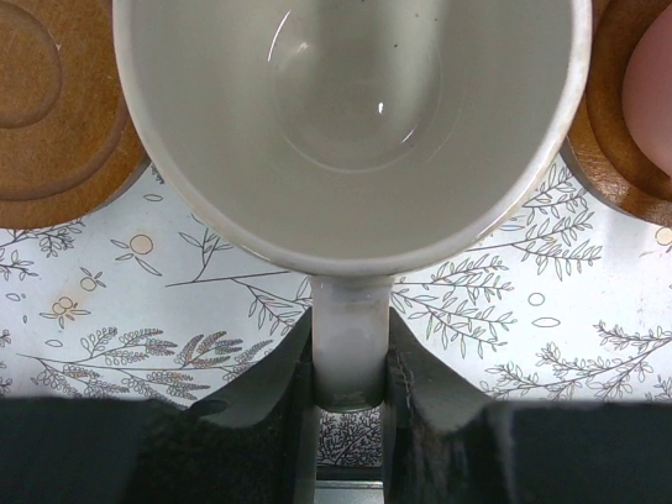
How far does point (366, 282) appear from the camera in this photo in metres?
0.104

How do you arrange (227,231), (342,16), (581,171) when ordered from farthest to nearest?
(581,171) → (342,16) → (227,231)

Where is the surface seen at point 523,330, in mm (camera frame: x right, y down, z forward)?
(76, 32, 193)

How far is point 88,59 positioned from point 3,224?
0.065m

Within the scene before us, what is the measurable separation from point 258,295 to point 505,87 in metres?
0.122

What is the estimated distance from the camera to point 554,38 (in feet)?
0.288

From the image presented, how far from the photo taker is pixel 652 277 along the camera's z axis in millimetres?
187

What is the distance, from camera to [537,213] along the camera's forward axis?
0.182 metres

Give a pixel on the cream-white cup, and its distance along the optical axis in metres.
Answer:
(350, 105), 0.158 metres

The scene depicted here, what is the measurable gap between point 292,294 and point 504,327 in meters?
0.087

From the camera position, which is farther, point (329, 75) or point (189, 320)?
point (189, 320)

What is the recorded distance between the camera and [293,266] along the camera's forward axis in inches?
3.44

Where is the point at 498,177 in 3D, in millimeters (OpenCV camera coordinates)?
(32, -15, 93)

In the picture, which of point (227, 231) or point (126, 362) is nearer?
point (227, 231)

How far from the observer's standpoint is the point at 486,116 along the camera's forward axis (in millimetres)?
112

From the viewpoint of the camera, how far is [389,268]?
87 millimetres

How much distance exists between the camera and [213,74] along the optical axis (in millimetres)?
114

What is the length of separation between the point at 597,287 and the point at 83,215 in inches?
7.76
